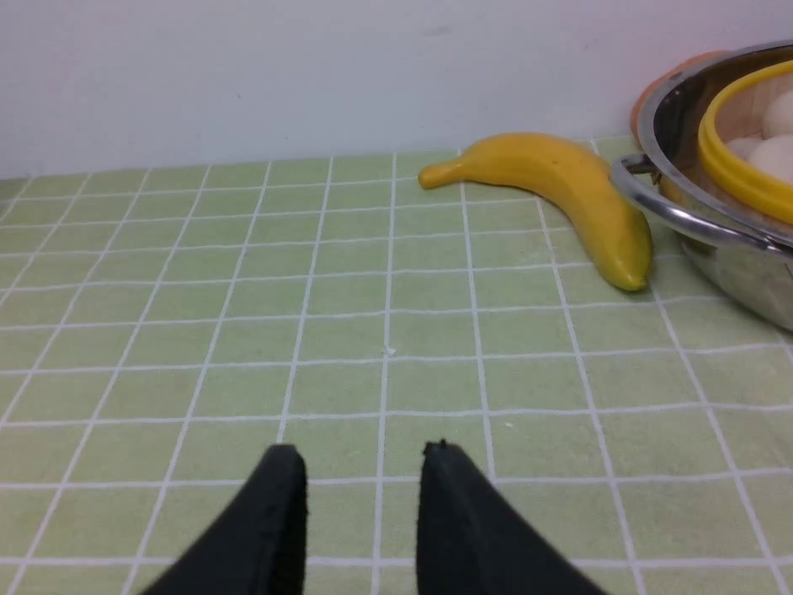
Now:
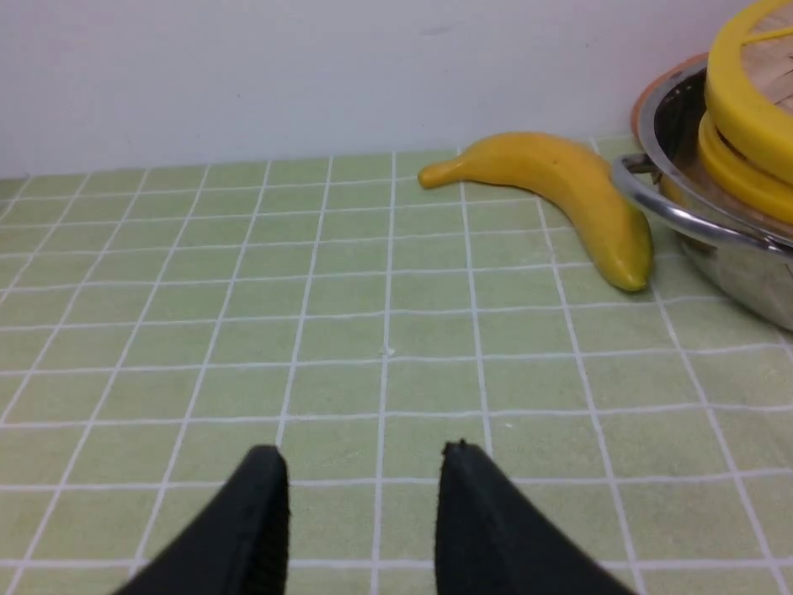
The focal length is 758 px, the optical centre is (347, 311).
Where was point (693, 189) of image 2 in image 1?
[692, 189]
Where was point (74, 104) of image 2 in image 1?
[75, 105]
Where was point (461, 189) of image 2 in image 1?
[462, 189]
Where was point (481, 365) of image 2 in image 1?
[481, 364]
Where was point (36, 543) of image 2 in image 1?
[38, 541]
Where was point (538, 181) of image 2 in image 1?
[538, 181]
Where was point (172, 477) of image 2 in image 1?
[173, 476]
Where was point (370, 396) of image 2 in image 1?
[371, 395]
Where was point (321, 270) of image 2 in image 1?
[322, 270]
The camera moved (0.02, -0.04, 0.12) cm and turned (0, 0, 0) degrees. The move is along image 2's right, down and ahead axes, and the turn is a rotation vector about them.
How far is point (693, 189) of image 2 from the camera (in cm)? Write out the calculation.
Same point in image 1: (692, 189)
Lens distortion: small
Corrected for the turn = (692, 189) rotated by (0, 0, 0) degrees = (692, 189)
Parallax in x = 692 - 693 = -1 px, too small to triangulate
Depth: about 35.9 cm
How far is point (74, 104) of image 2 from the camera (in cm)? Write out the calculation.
Same point in image 1: (75, 105)
Lens distortion: small
Corrected for the turn = (75, 105) rotated by (0, 0, 0) degrees = (75, 105)
Parallax in x = 75 - 74 = 1 px, too small to triangulate
Depth: about 55.4 cm
